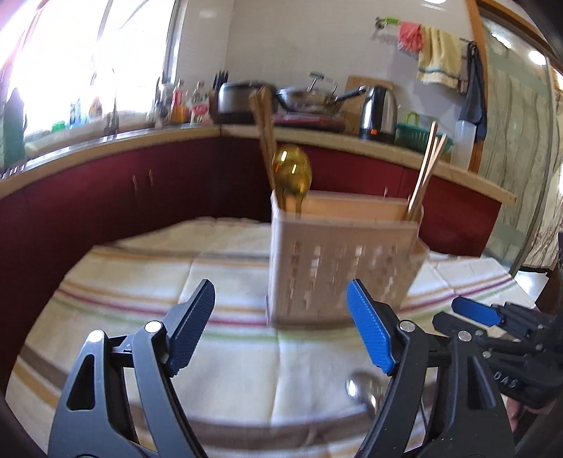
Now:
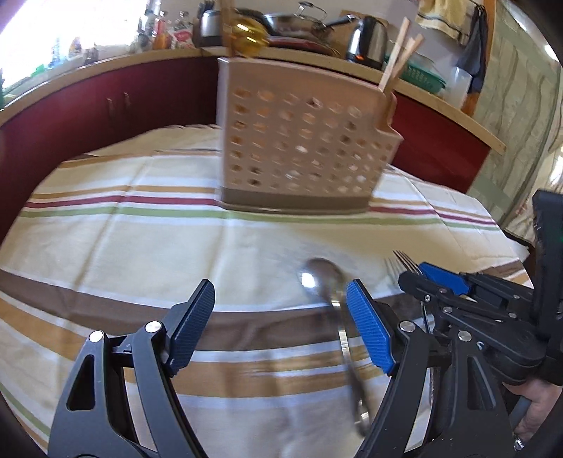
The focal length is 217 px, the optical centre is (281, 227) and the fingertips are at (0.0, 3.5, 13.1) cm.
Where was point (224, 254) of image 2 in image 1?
[281, 376]
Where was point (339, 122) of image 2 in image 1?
[379, 259]
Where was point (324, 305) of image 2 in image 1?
[366, 408]
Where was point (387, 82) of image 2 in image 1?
[416, 202]
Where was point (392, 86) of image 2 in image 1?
[421, 201]
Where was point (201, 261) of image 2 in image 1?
[264, 385]
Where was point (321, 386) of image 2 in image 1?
out of view
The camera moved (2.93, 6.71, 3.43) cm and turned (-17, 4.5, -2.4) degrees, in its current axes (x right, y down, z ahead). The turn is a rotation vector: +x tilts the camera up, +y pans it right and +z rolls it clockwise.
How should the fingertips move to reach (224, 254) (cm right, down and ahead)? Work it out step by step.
Same point in image 1: (281, 376)
Lens distortion: too large to triangulate
Estimated depth: about 18.0 cm
Right of the camera: about -4.9 cm
Down from the camera: about 2.4 cm
From the fingertips = (right, down, depth) - fingertips = (-4.9, 2.4, 18.0) - (0.0, 3.5, 13.1) = (-4.9, -1.1, 4.9) cm
Between the fingers? no
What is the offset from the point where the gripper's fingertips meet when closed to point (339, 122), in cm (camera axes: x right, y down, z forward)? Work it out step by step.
Same point in image 1: (379, 259)
Lens distortion: too large to triangulate
Estimated depth: about 16.6 cm
Right of the camera: about 4.9 cm
Down from the camera: about -8.9 cm
From the fingertips = (right, down, depth) - fingertips = (4.9, -8.9, 16.6) - (0.0, 3.5, 13.1) = (4.9, -12.4, 3.5) cm
Between the fingers? no
